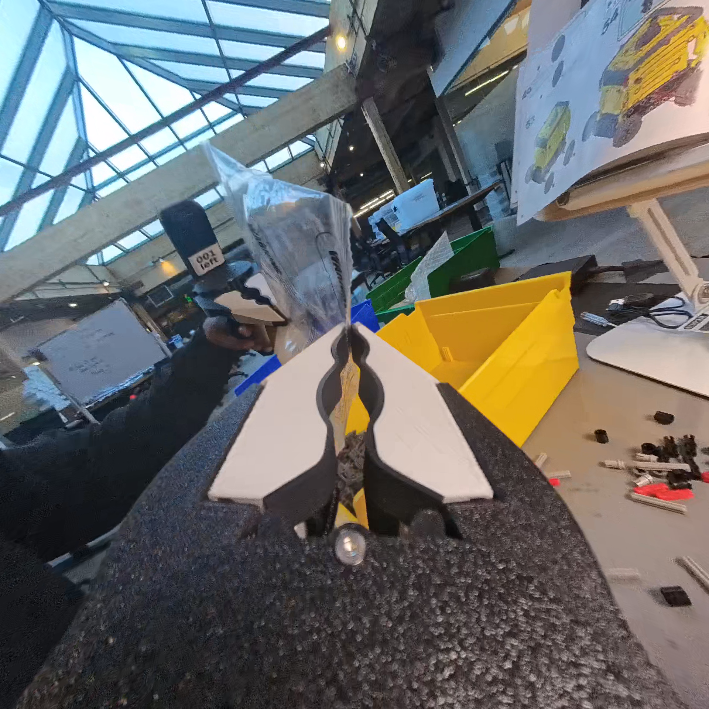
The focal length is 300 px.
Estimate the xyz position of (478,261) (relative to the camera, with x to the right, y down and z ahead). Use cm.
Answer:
(28.5, -21.4, 68.6)

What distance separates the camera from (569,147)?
0.23 metres

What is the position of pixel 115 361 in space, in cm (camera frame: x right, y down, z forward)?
(-210.2, 6.0, 261.5)

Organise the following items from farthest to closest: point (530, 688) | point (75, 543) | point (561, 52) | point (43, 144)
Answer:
point (43, 144)
point (75, 543)
point (561, 52)
point (530, 688)

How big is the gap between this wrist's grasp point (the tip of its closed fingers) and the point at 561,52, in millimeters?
313

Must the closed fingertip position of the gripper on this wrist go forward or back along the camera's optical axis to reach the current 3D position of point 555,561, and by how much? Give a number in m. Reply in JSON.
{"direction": "back", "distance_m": 0.099}

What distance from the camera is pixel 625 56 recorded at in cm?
18.8

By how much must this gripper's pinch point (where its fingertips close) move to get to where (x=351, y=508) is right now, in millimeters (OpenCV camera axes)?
(-3, 158, 124)

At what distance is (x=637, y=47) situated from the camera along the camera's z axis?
0.596 ft

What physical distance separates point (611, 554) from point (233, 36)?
7252mm

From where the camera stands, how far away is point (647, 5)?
0.18 meters

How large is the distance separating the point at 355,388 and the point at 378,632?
0.500 feet

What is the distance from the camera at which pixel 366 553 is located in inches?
2.03

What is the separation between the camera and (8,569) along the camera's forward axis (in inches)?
10.60

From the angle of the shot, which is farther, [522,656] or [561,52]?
[561,52]

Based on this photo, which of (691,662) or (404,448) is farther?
(691,662)

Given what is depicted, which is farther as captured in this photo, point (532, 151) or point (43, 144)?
point (43, 144)

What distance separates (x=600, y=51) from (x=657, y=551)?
1.058 ft

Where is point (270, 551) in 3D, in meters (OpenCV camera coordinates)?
(-0.014, 0.034, 0.051)

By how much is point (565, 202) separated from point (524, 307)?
0.337 ft

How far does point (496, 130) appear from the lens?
15.002 feet

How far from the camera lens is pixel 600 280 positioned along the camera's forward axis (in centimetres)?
44.3

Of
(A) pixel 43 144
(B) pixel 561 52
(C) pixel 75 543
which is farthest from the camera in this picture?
(A) pixel 43 144

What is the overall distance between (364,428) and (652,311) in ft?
1.11

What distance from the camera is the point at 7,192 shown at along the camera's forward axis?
15.443 feet

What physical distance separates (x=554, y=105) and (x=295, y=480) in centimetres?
36.2

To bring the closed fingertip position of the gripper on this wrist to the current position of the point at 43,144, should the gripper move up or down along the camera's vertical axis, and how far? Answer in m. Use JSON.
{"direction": "up", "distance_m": 3.346}
